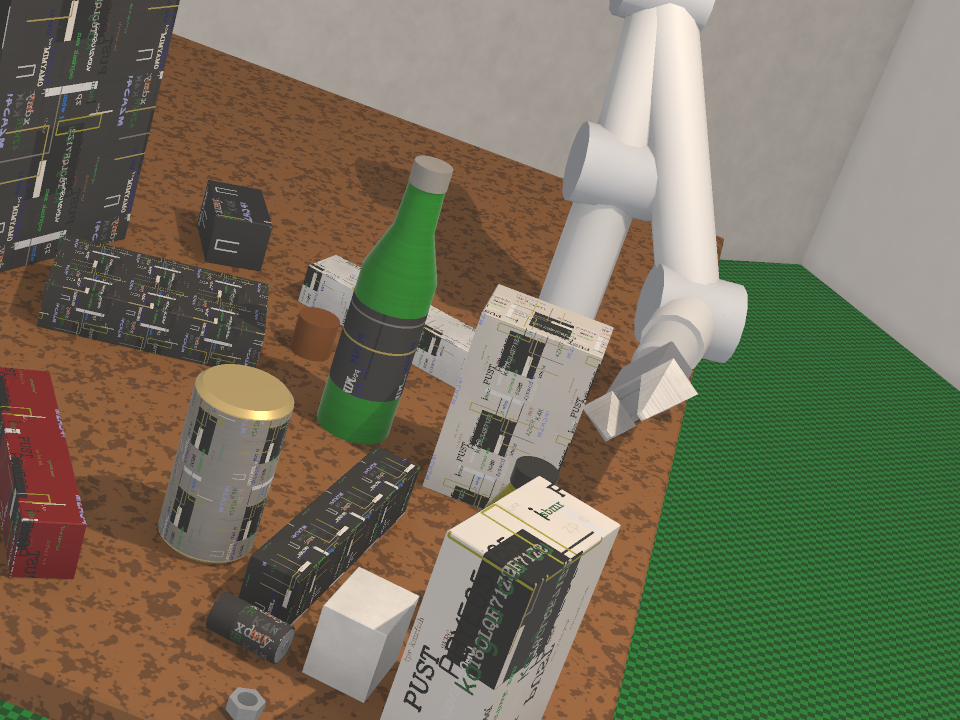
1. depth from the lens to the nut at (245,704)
100 cm
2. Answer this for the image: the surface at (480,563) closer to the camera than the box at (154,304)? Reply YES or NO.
YES
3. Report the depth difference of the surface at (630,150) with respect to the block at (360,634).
42 cm
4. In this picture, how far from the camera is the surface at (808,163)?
472 cm
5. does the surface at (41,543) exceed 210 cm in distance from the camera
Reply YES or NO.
NO
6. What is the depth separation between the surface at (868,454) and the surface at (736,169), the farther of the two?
70 cm
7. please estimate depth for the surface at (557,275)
150 cm
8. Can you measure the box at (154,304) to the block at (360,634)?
42 cm
